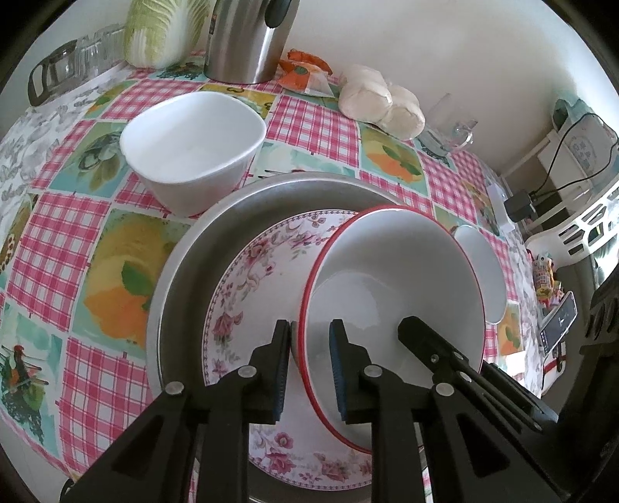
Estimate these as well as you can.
Which is at a greater distance from the camera, the squarish white bowl located at (x=193, y=143) or the red-rimmed white bowl located at (x=399, y=279)? Answer: the squarish white bowl
From this vantage point, how far off is the pink floral plate located at (x=262, y=271)? Answer: approx. 140mm
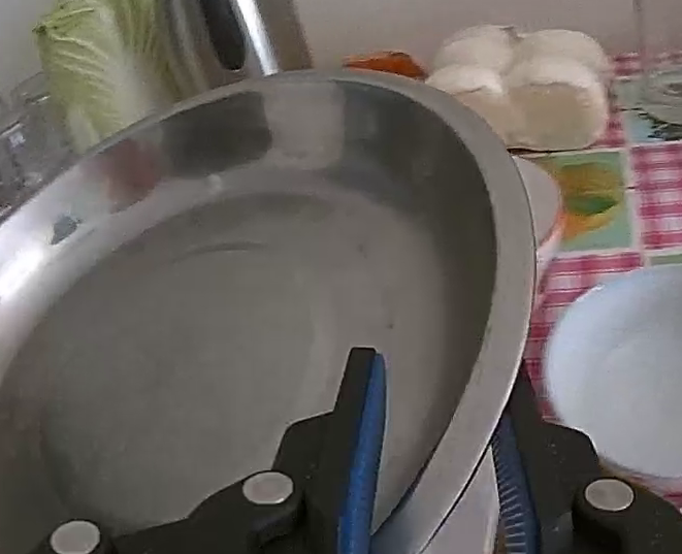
Which is at a greater distance from the camera, the basin located at (x=208, y=303) or the white bowl located at (x=675, y=386)? Answer: the white bowl
From this vantage point, how far off is the spot at (x=312, y=379)? Answer: approx. 172mm
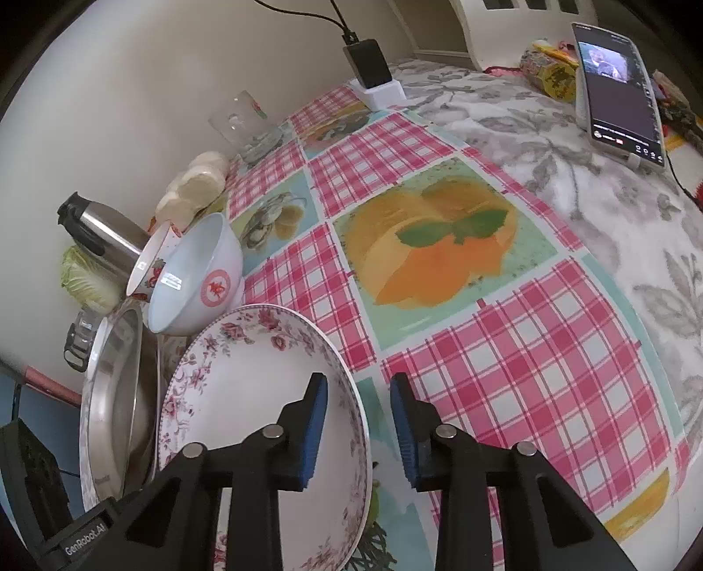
Which is at a greater distance from the camera, the spot at (x=322, y=326) or the checked tablecloth located at (x=505, y=364)? Answer: the spot at (x=322, y=326)
From this vantage point, how far off is the spot at (x=396, y=346)? Answer: approx. 139mm
